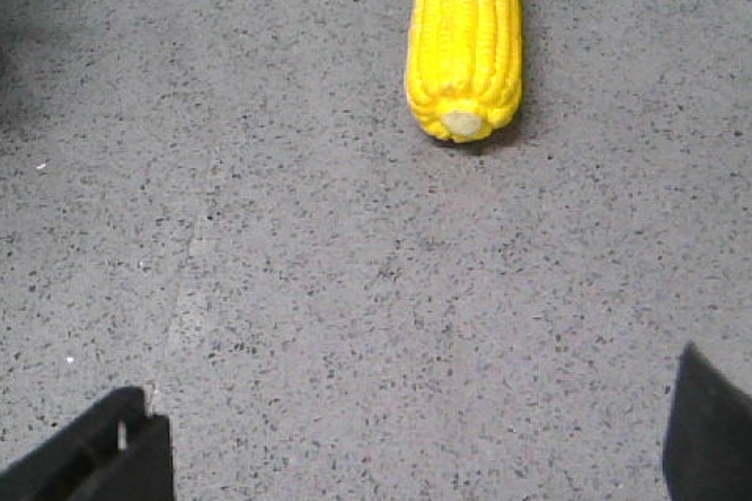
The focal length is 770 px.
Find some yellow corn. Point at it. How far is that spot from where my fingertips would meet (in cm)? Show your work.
Where the fingertips would meet: pixel (418, 437), depth: about 11.7 cm
Yellow corn: pixel (463, 54), depth: about 32.4 cm
Forward = object depth - fingertip depth = 32.4 - 11.7 = 20.7 cm
Right of the fingertips: about 2.5 cm
Down from the fingertips: about -10.4 cm
Straight-line distance = sqrt(forward^2 + right^2 + down^2) = sqrt(20.7^2 + 2.5^2 + (-10.4)^2) = 23.3 cm
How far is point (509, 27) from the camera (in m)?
0.340
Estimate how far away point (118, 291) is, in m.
0.317
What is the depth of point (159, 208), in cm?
34.2
